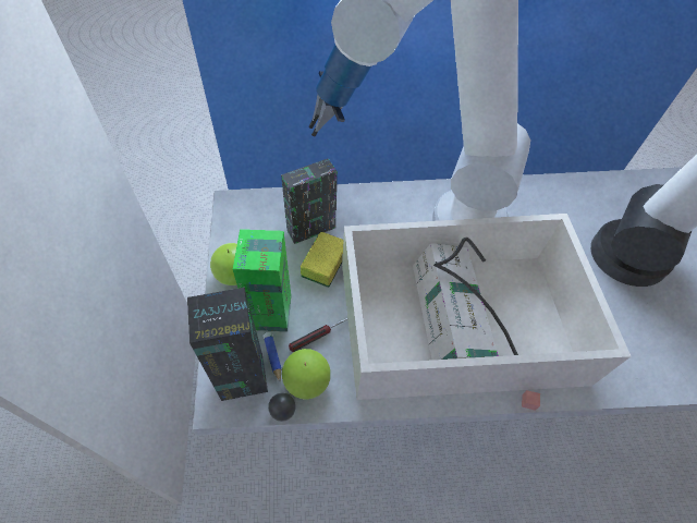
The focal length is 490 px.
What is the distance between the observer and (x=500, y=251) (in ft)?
3.015

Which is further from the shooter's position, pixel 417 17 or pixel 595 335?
pixel 417 17

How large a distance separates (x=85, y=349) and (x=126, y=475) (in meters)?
0.338

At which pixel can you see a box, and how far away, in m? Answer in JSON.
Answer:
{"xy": [227, 342], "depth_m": 0.607}

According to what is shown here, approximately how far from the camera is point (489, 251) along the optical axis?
91.5 cm

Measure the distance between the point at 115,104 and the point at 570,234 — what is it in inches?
81.00

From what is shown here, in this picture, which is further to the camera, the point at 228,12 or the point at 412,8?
the point at 228,12

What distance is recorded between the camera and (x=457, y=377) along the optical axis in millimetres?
734

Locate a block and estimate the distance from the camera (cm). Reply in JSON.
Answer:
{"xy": [530, 400], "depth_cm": 77.8}

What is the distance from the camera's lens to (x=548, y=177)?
1.076 meters

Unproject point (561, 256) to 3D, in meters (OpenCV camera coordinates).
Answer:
(0.361, -0.008, 0.865)

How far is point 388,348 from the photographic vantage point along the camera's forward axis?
834 millimetres

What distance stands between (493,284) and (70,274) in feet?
2.367

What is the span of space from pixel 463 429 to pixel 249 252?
98.6cm

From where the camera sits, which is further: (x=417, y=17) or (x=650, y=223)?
(x=417, y=17)

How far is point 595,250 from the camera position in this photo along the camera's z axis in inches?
37.34

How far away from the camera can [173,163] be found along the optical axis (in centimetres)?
195.2

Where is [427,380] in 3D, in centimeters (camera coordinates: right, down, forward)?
(11.6, 17.8, 73.6)

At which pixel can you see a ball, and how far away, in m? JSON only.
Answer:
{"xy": [281, 406], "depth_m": 0.730}

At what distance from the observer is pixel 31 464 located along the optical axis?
129.1cm
